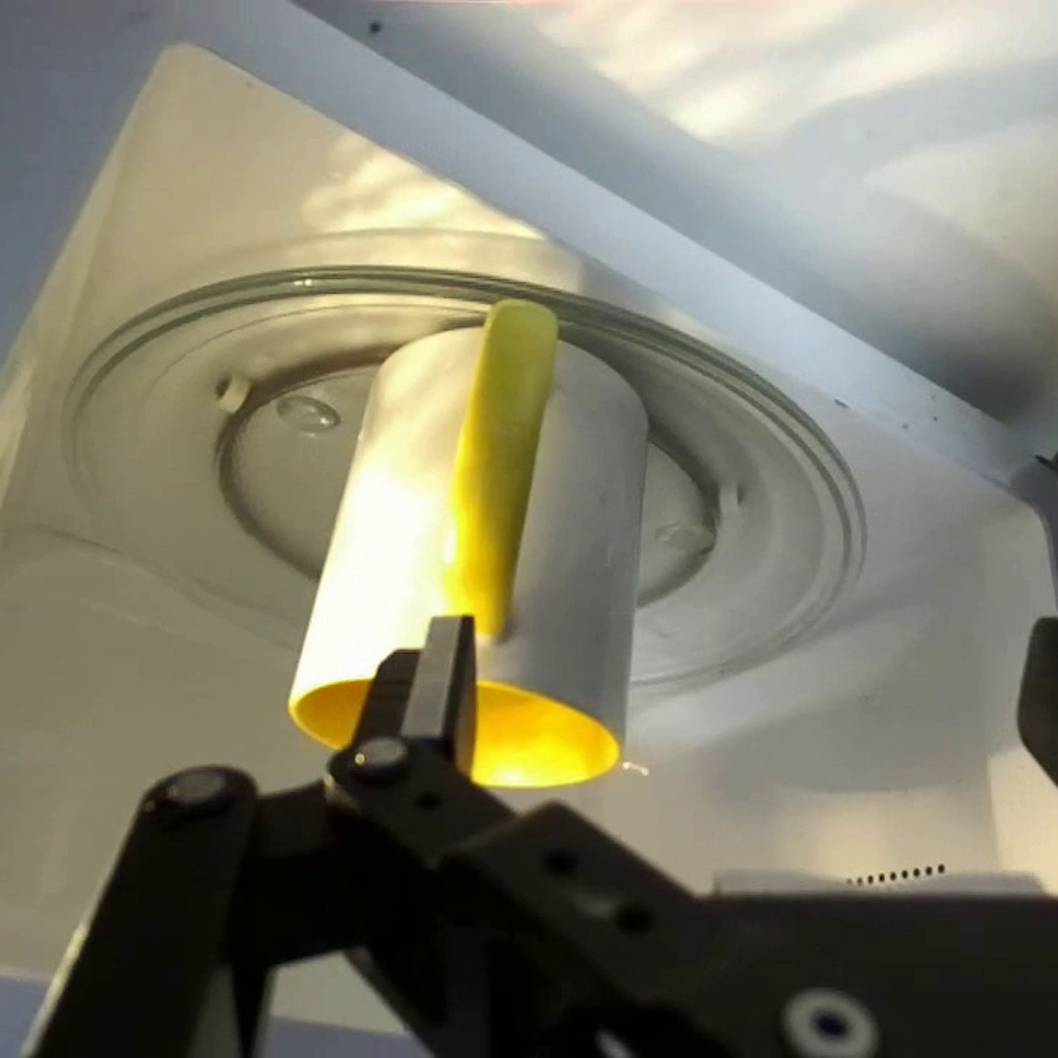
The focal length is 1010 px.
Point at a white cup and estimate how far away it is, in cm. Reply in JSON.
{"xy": [576, 559], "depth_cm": 23.4}
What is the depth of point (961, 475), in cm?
30.7
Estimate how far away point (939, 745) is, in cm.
33.0
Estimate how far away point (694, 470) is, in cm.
31.4
